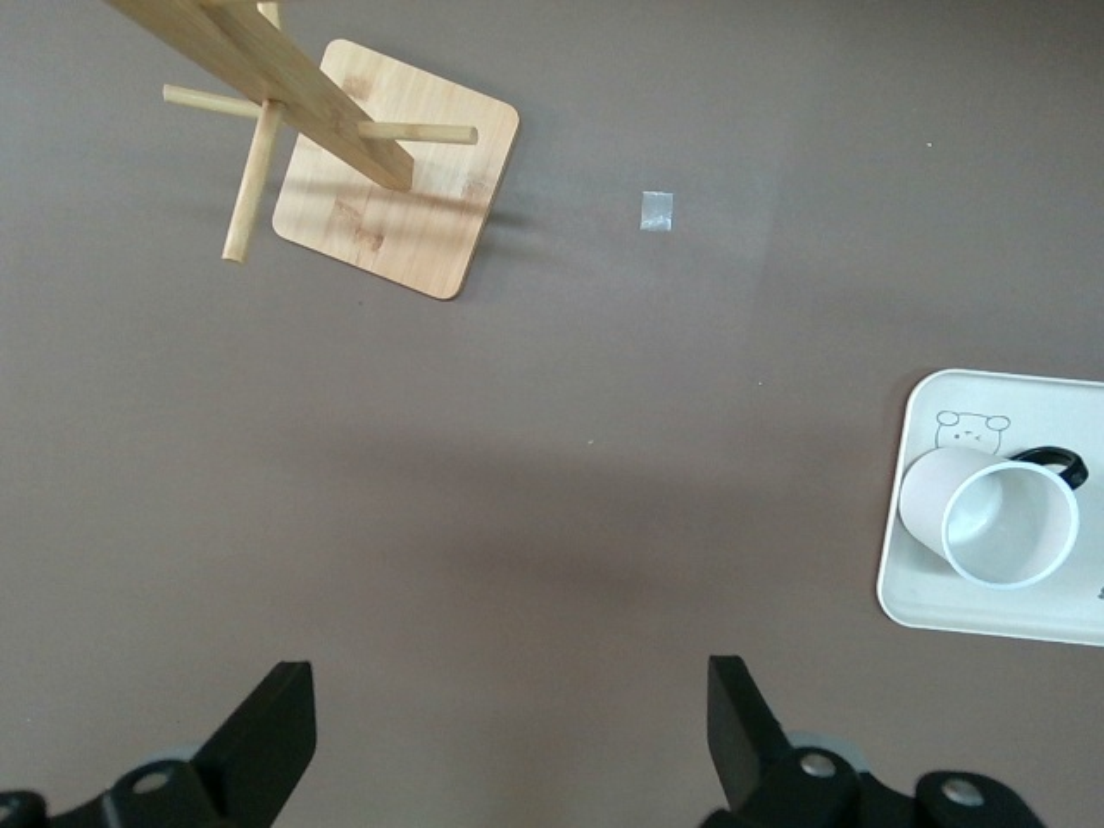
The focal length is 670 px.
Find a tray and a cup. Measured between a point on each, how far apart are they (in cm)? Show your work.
Tray: pixel (1003, 414), depth ≈ 54.2 cm
Cup: pixel (997, 518), depth ≈ 55.1 cm
Offset in the image plane ≈ 8.6 cm
Depth offset = 55.1 - 54.2 = 0.9 cm
Straight-line distance = sqrt(offset in the image plane^2 + depth offset^2) = sqrt(8.6^2 + 0.9^2) = 8.6 cm
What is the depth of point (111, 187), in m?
0.544
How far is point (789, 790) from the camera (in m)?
0.099
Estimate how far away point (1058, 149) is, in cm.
51.2
